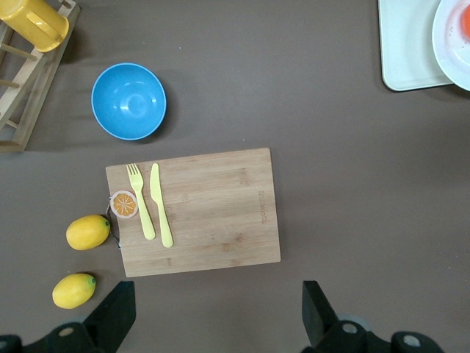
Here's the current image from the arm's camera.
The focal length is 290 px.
Input: Which image direction, right or left, takes a centred tool toward the plate located at (451, 44)?
Output: right
Input: Shooting from very close at one fixed distance, which of the orange located at (123, 202) or the wooden cutting board located at (219, 198) would need more photos stitched together to cover all of it?
Output: the wooden cutting board
